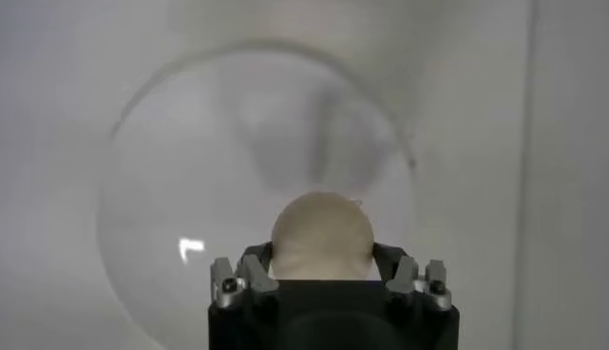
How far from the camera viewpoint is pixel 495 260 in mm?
361

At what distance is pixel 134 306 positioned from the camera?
1.006 feet

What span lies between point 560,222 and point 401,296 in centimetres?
28.6

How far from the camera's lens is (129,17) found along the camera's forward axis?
307 mm

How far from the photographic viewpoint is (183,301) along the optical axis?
31.2cm

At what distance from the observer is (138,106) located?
28.7 centimetres

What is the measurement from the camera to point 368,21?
1.102 feet

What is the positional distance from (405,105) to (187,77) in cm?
22.6

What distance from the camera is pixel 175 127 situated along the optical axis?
0.982ft

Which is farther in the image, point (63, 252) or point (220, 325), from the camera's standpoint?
point (63, 252)

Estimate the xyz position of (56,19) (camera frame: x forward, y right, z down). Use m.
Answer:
(0.299, -0.235, -0.148)

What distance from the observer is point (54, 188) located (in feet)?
0.98

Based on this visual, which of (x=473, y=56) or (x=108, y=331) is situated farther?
(x=473, y=56)

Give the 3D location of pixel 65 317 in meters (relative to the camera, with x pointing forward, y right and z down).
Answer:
(0.301, -0.230, 0.137)

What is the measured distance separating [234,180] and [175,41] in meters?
0.15

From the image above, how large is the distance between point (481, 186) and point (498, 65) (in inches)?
5.58

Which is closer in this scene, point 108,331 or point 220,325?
point 220,325
